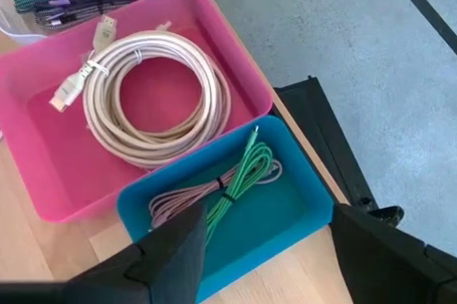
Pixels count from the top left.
<question>What distance lies between the blue bin @ [281, 211] and the tips of the gripper?</question>
<answer>Approx. 10.9in.</answer>
<question>In a straight line, how far is the pink bin @ [76, 177] from the fingertips?</question>
<answer>Approx. 13.0in.</answer>
